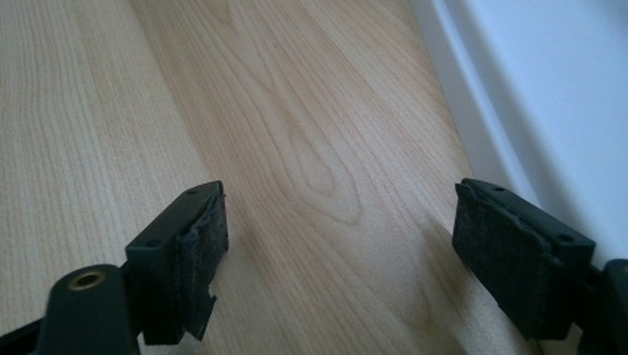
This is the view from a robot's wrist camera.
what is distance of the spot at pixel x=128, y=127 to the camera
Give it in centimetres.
~12.8 cm
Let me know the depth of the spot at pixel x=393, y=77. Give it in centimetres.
~14.1 cm
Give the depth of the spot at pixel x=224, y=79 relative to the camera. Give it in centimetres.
~14.0 cm
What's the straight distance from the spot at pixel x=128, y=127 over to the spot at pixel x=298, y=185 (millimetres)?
~73 mm
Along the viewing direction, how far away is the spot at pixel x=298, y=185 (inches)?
~4.5 in
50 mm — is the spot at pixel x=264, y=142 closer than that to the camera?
no
